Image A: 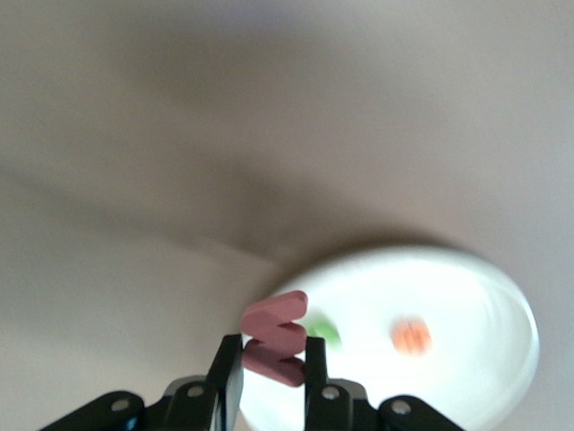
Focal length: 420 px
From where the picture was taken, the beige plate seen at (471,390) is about 11.8 in away.
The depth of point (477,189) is 9.1 in.
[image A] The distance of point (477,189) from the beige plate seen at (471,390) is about 6.3 in.
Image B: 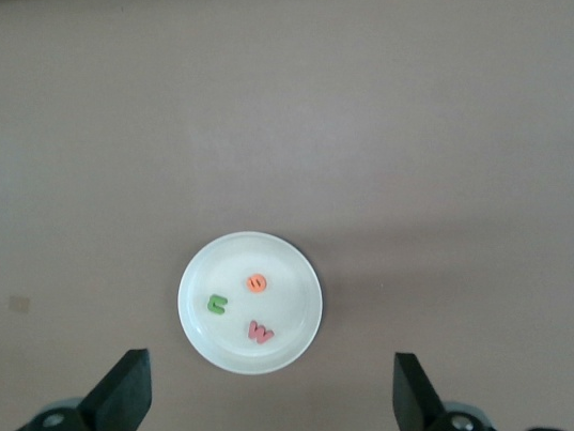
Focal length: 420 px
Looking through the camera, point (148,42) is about 22.6 in away.
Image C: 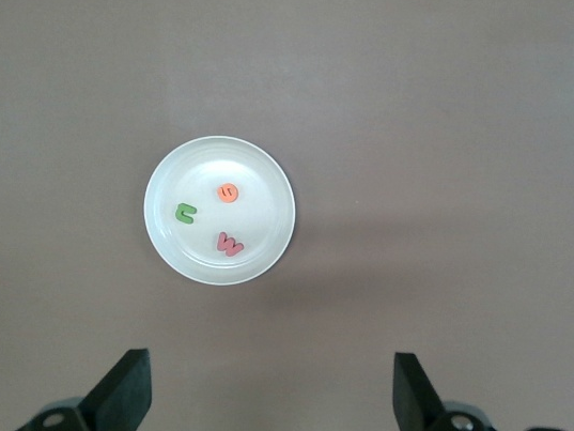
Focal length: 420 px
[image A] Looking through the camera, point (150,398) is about 11.9 in away.
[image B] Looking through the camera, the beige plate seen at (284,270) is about 22.8 in away.
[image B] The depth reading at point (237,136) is 22.6 in.
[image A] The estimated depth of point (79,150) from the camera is 8.3 in.
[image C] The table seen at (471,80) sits 21.0 in from the camera.
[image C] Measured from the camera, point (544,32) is 20.5 in away.
